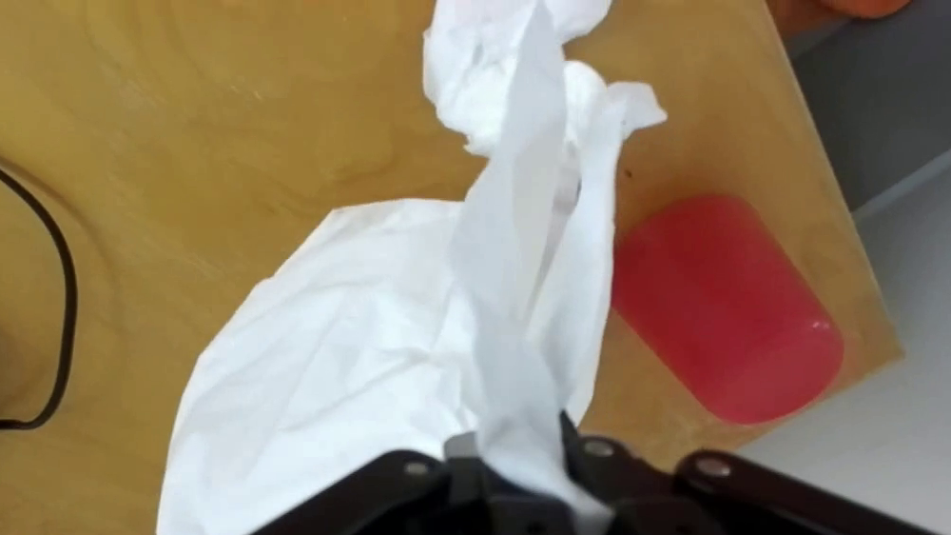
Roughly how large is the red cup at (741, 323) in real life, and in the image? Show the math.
Real size: about 10.3 cm
Opposite edges: (646, 219), (812, 401)
Size in the image = sqrt((812 - 646)^2 + (401 - 219)^2) = 246 px
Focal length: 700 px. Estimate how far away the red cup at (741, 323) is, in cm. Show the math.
Depth = focal length * real size / size in the image = 700 * 10.3 / 246 = 29.3 cm
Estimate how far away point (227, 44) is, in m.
0.242
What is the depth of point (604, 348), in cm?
37.3
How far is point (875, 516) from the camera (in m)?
0.107
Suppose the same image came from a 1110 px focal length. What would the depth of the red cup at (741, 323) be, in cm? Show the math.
Depth = focal length * real size / size in the image = 1110 * 10.3 / 246 = 46.5 cm
